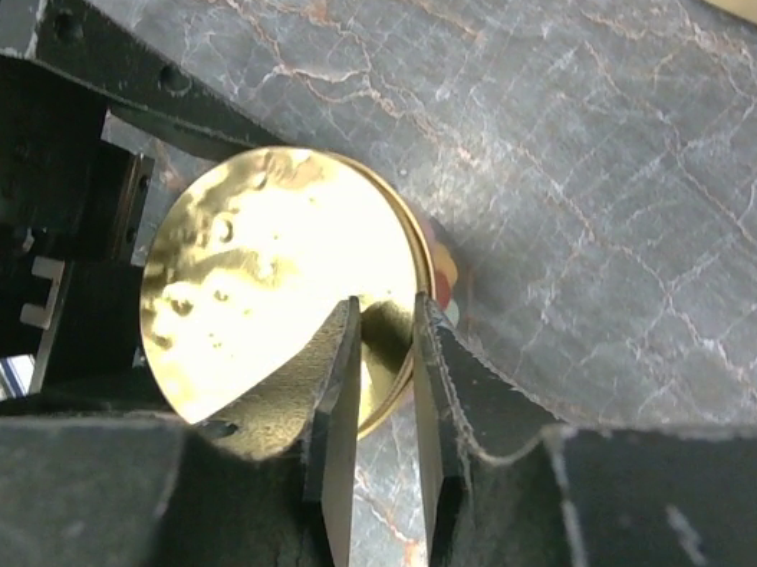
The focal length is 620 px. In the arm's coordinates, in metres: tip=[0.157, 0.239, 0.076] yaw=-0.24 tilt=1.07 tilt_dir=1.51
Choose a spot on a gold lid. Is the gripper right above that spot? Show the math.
Gold lid: at (280, 239)
Going straight down, the gripper lands at: (389, 312)
Offset right in the picture: about -0.029 m
Offset up in the picture: about 0.019 m
Picture right, in the arm's axes = (cos(yaw), sin(yaw)) = (cos(-0.24), sin(-0.24)) = (0.971, -0.238)
Picture up, in the arm's axes = (-sin(yaw), cos(yaw)) = (0.238, 0.971)
Move = offset right * picture right + offset up * picture up = -0.029 * (0.971, -0.238) + 0.019 * (0.238, 0.971) = (-0.024, 0.025) m
New position = tip + move = (0.157, 0.239) + (-0.024, 0.025) = (0.133, 0.264) m
Distance to move = sqrt((-0.024)^2 + 0.025^2) = 0.035 m
Lined up (within 0.02 m)? 0.035 >= 0.02, so no
